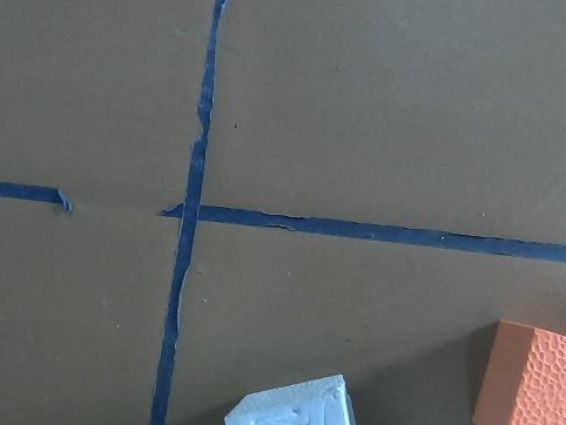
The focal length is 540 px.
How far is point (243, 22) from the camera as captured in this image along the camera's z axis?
354 mm

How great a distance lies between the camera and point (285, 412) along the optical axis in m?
0.26

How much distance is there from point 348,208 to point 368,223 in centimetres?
1.5

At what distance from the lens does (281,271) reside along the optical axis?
12.93 inches

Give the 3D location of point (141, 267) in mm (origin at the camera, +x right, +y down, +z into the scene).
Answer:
(-88, 34, 339)

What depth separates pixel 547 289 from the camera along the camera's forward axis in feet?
1.01

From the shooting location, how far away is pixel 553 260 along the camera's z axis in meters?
0.31

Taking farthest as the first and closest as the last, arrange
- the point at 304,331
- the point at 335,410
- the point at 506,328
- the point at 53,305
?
the point at 53,305, the point at 304,331, the point at 506,328, the point at 335,410

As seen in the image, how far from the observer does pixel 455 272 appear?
0.32 meters

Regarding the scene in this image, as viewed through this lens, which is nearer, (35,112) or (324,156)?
(324,156)

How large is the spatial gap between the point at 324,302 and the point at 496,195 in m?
0.12

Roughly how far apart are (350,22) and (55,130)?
20.3 centimetres

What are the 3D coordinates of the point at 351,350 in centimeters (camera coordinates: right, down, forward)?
(4.0, 8.1, 31.7)

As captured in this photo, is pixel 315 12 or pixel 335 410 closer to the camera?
pixel 335 410

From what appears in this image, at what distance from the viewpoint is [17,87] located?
36.7 cm

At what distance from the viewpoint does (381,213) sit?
326mm

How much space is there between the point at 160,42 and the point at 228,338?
19.5cm

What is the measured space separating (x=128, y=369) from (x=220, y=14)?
0.761ft

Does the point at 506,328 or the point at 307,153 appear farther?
the point at 307,153

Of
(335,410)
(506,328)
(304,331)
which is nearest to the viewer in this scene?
(335,410)

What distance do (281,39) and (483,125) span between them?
0.14m

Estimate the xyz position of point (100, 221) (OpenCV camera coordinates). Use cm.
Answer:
(-11.6, 0.6, 34.7)

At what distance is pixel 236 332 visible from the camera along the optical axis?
326 millimetres
